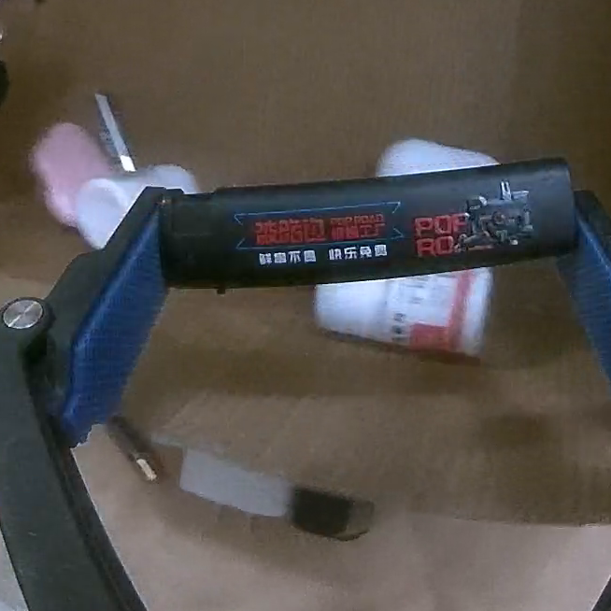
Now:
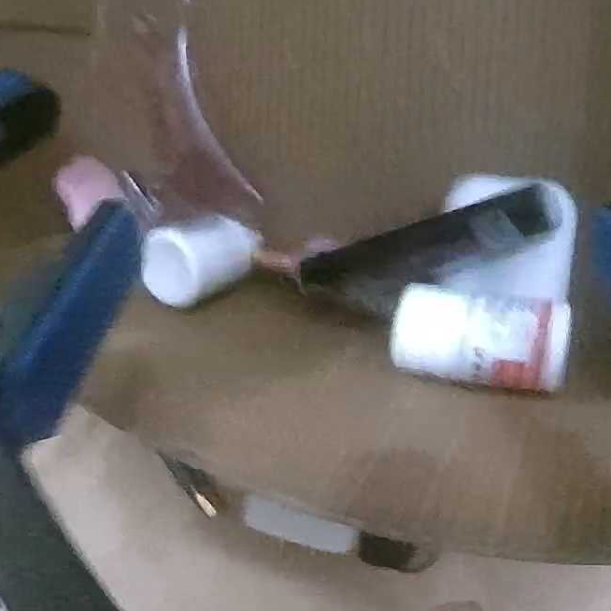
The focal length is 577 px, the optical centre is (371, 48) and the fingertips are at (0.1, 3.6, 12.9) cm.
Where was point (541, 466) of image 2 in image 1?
[470, 429]
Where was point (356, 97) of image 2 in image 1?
[301, 70]
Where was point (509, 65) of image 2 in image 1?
[451, 42]
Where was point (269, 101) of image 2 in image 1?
[216, 75]
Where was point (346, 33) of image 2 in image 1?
[294, 10]
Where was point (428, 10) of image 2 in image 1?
out of view
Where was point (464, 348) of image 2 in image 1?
[384, 311]
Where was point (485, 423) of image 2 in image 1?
[412, 386]
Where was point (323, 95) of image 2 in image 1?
[269, 68]
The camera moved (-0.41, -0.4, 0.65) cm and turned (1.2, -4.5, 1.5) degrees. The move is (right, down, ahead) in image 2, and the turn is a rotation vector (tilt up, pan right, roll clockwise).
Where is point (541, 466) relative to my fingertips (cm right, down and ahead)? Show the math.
In image 1: (470, 429)
Lens distortion: too large to triangulate
Depth by eye ≈ 10.4 cm
Right of the camera ≈ 4.0 cm
Down from the camera ≈ 9.7 cm
From the fingertips = (right, down, depth) - fingertips = (4.0, 9.7, 10.4) - (0.1, 3.6, 12.9) = (3.9, 6.1, -2.5) cm
Would closing now pinch that exact spot? no
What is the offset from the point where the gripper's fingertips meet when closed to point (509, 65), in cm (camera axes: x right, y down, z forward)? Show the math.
In image 1: (451, 42)
Lens distortion: too large to triangulate
Depth by eye ≈ 17.8 cm
Right of the camera ≈ 4.4 cm
Down from the camera ≈ 0.6 cm
From the fingertips = (right, down, depth) - fingertips = (4.4, 0.6, 17.8) - (0.1, 3.6, 12.9) = (4.3, -3.0, 4.9) cm
Would closing now pinch that exact spot? no
